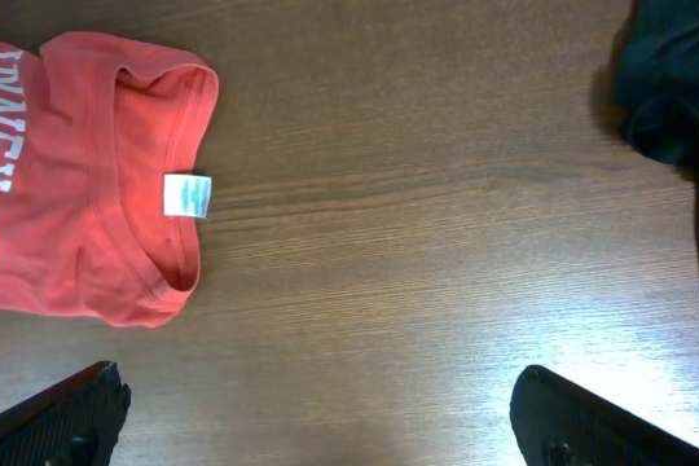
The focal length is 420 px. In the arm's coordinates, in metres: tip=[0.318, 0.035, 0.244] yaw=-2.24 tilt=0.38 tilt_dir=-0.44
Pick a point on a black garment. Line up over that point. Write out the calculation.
Black garment: at (676, 75)
Going straight down, the gripper lands at: (346, 256)
Gap right in the image ≈ 0.234 m
Gap up in the image ≈ 0.135 m
Image right, in the arm's axes = (cos(yaw), sin(yaw)) = (cos(-2.24), sin(-2.24)) = (-0.620, -0.784)
Image up, in the arm's axes = (-sin(yaw), cos(yaw)) = (0.784, -0.620)
Move = gap right · image right + gap up · image up = 0.234 · (-0.620, -0.784) + 0.135 · (0.784, -0.620) = (-0.039, -0.267) m
Target = tip + move = (0.318, 0.035) + (-0.039, -0.267) = (0.279, -0.232) m
Distance to move = √((-0.039)² + (-0.267)²) = 0.270 m
Already lined up (within 0.02 m)? 0.270 ≥ 0.02, so no
